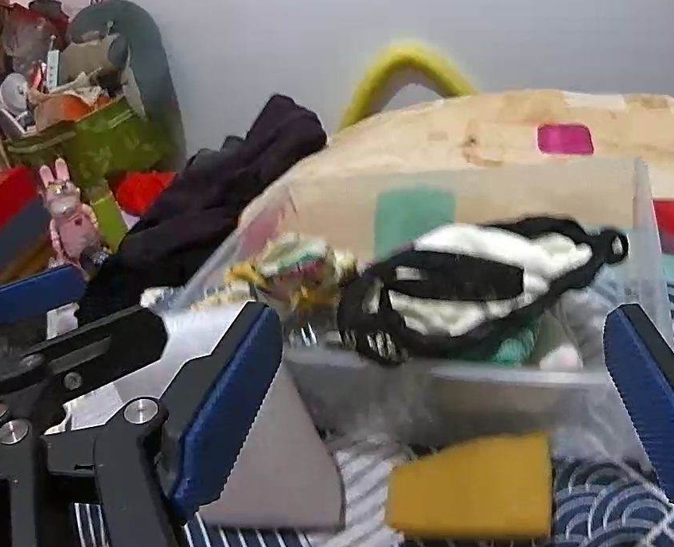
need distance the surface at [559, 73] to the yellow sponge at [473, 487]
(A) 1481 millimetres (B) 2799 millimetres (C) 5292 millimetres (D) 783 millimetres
A
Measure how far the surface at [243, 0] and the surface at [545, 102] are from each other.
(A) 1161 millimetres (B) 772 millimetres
A
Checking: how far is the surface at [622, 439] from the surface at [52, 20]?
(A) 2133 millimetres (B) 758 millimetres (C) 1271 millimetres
A
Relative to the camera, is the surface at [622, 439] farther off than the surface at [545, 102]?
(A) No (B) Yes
A
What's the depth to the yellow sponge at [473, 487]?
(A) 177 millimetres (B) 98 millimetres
A
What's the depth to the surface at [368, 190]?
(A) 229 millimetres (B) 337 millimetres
B
